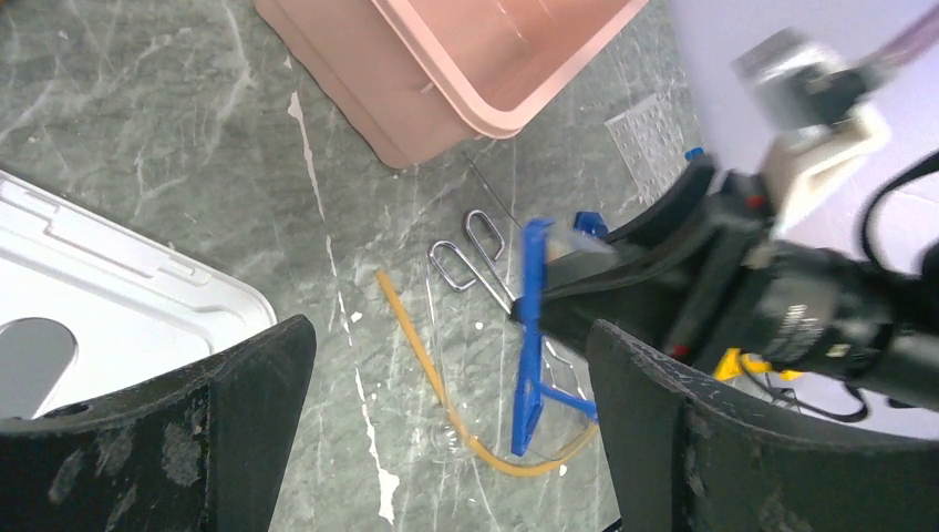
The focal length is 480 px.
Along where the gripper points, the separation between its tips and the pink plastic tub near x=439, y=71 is 166mm.
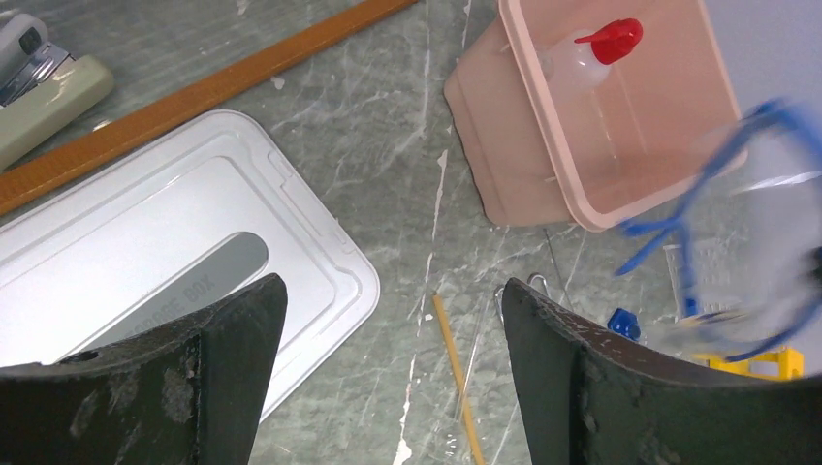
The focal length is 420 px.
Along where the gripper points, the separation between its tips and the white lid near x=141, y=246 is 99mm.
